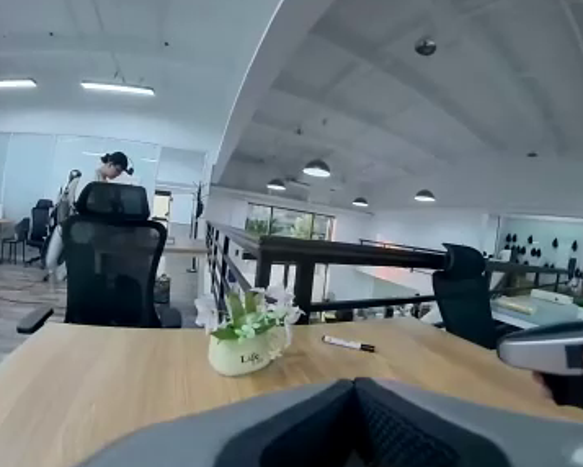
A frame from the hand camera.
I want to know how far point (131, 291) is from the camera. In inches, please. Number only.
45.4

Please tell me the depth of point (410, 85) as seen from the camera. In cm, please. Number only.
338.6

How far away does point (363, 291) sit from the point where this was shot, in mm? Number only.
5750

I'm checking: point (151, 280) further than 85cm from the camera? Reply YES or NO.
YES.

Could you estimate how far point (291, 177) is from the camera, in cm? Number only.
697.0

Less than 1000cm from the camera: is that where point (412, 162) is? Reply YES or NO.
YES.

